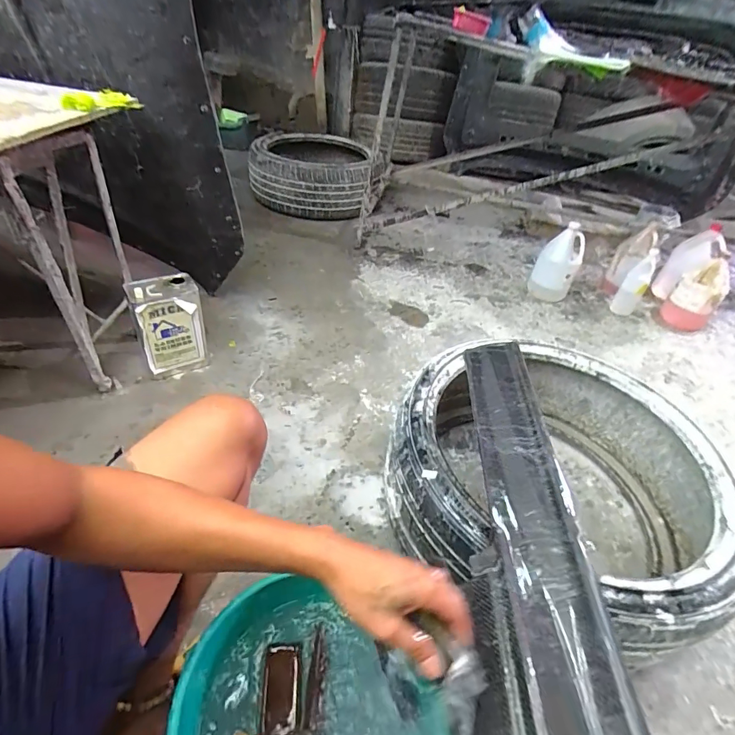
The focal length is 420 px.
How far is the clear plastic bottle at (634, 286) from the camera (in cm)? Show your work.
Edge pixels: (657, 247), (617, 315)
Actual size ≈ 29.7 cm
Size in the image = √((657 - 617)² + (315 - 247)²) = 79 px
Distance from the camera = focal length · actual size / size in the image = 420 · 29.7 / 79 = 157.9 cm
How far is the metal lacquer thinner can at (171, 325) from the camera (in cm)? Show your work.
Edge pixels: (158, 276), (184, 371)
Actual size ≈ 25.9 cm
Size in the image = √((184 - 158)² + (371 - 276)²) = 98 px
Distance from the camera = focal length · actual size / size in the image = 420 · 25.9 / 98 = 111.0 cm
